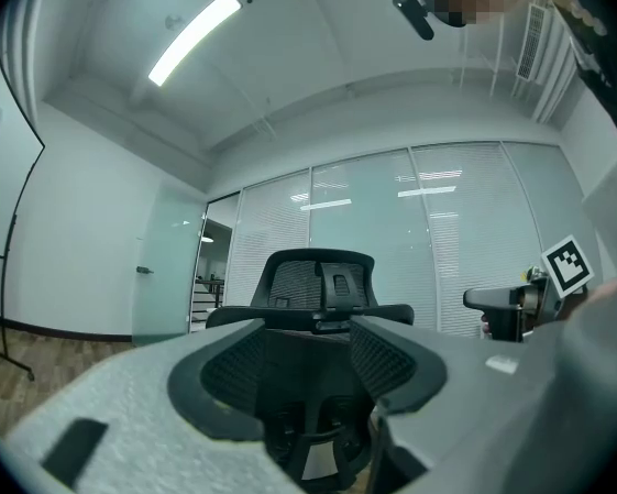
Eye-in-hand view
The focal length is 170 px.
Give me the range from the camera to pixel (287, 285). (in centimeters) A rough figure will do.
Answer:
39 centimeters
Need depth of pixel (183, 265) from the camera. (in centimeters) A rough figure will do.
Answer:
225 centimeters
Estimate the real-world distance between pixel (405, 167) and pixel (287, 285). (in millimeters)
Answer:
1626 millimeters
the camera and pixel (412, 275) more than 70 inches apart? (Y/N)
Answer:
N
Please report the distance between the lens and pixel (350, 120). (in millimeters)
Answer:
1747 millimeters
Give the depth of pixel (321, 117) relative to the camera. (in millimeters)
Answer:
1956 millimeters
